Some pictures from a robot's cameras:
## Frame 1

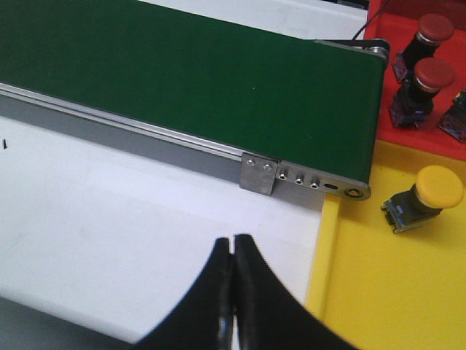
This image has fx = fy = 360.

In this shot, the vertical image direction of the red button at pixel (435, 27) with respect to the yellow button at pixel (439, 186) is up.
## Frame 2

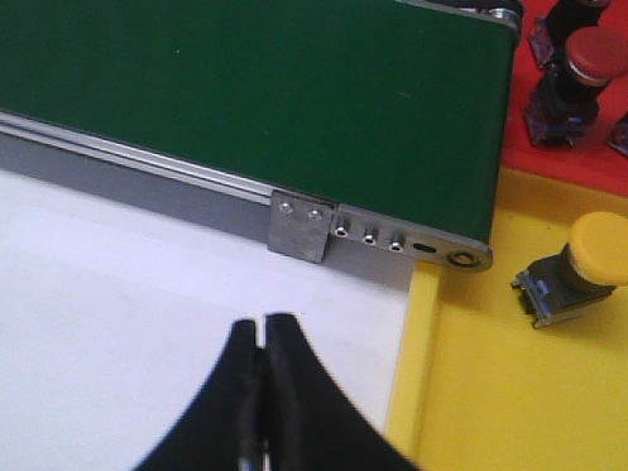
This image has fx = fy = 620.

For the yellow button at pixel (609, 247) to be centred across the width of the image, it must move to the left.
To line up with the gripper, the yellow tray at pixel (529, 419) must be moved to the left in this image.
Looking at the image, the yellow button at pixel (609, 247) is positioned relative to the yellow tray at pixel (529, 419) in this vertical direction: up.
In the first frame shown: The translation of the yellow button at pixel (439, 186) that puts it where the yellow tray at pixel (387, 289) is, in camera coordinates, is 28 millimetres left, 95 millimetres down and 33 millimetres forward.
